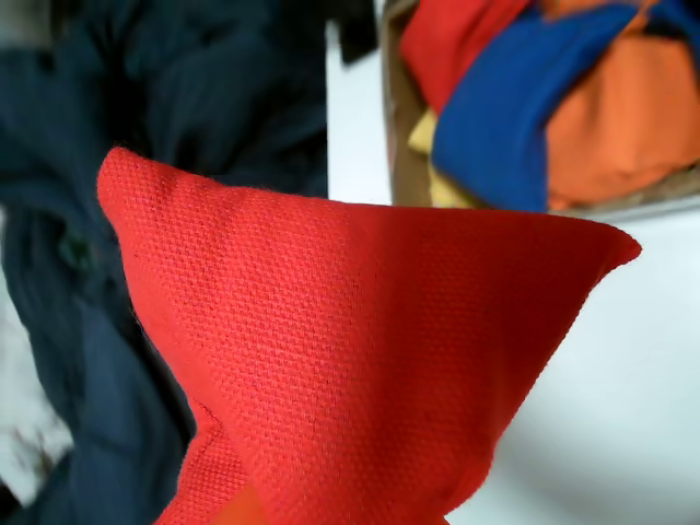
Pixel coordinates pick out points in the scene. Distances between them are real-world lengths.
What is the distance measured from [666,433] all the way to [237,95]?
0.483 m

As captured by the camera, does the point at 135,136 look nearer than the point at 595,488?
No

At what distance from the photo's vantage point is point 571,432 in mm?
268

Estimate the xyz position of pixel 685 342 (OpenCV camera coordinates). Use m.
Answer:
(0.205, 0.046, 0.229)

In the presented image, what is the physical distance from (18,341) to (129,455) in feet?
1.771

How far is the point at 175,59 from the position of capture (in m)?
0.465

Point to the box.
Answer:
(398,142)

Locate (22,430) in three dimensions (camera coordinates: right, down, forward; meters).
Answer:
(-0.729, 0.365, 0.836)

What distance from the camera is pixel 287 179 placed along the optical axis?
0.429 metres

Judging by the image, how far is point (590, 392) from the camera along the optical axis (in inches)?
10.28

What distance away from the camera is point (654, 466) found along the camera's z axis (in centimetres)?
24.2

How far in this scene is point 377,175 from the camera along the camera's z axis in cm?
34.3

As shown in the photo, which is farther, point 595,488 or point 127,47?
point 127,47

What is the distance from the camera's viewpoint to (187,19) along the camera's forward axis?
1.522 feet

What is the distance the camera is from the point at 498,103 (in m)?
0.187

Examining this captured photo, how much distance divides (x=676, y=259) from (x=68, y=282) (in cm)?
85.2

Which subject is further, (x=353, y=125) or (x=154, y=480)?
(x=154, y=480)

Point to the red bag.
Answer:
(350, 361)

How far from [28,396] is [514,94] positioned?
3.557ft
